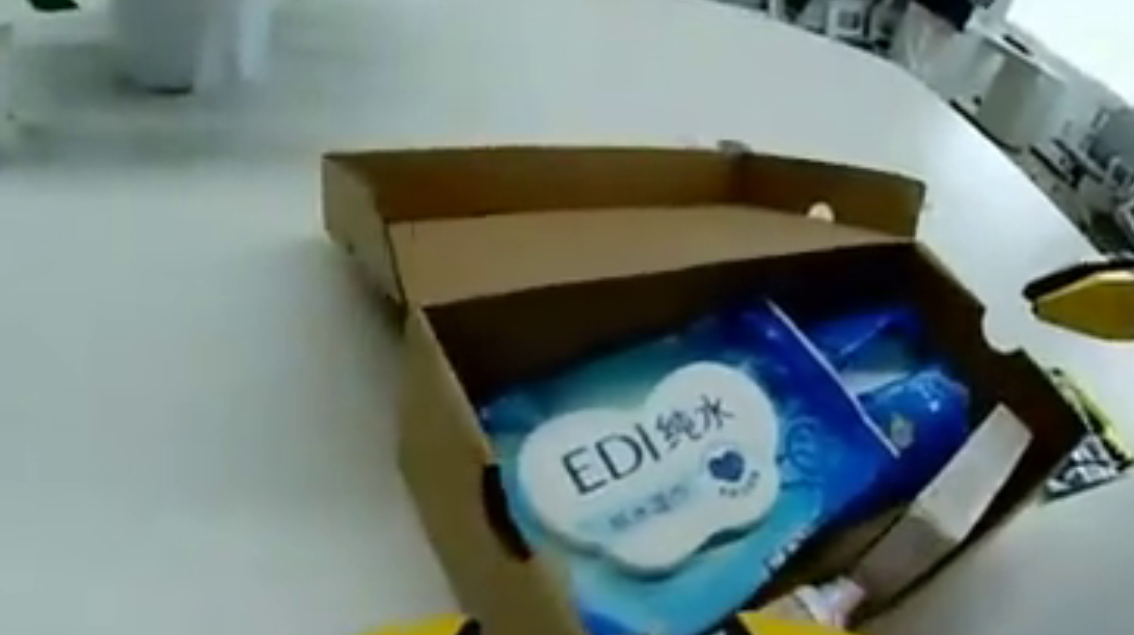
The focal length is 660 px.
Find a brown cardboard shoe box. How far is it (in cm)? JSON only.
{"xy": [512, 294], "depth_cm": 22.0}
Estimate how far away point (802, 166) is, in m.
0.423
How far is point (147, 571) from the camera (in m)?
0.189
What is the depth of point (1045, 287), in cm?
23.8
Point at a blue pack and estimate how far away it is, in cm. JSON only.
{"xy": [671, 465], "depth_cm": 24.8}
